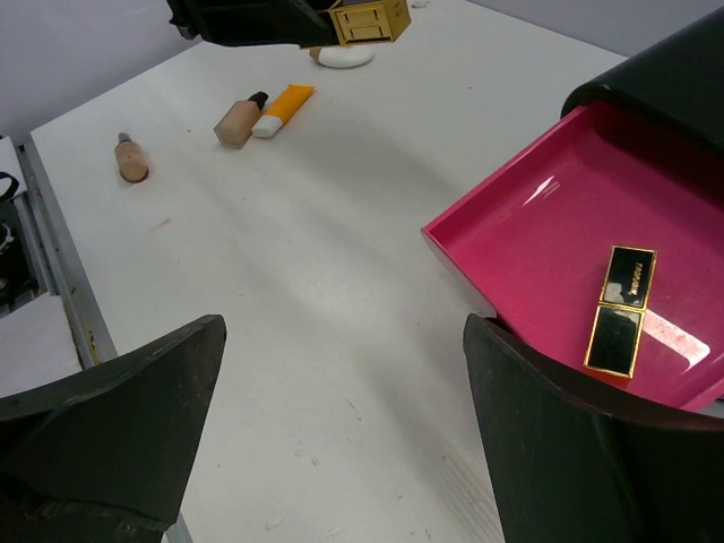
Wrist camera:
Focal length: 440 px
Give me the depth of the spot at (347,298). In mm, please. 432 mm
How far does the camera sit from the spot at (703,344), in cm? 22.5 cm
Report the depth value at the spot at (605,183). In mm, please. 283 mm
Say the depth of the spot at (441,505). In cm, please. 31.4 cm
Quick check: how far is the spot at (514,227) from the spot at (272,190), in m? 0.335 m
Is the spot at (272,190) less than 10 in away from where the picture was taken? no
